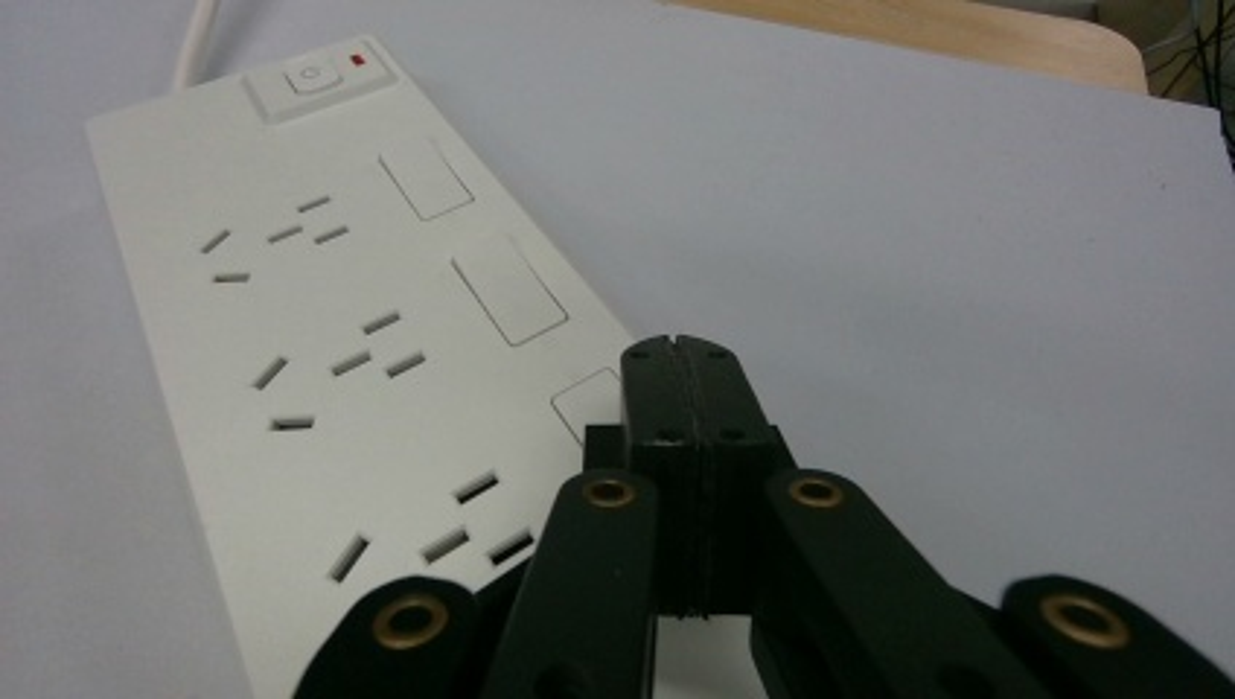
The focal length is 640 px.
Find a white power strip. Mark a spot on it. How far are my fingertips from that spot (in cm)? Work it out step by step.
Where the fingertips would meet: pixel (666, 385), depth ≈ 11.2 cm
White power strip: pixel (388, 342), depth ≈ 12.9 cm
Forward = object depth − fingertip depth = 12.9 − 11.2 = 1.7 cm
Right of the fingertips ≈ -5.5 cm
Down from the fingertips ≈ -0.8 cm
Distance = √(forward² + right² + down²) = √(1.7² + (-5.5)² + (-0.8)²) = 5.8 cm
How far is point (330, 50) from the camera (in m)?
0.193
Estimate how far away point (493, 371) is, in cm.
12.5
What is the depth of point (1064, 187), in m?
0.194
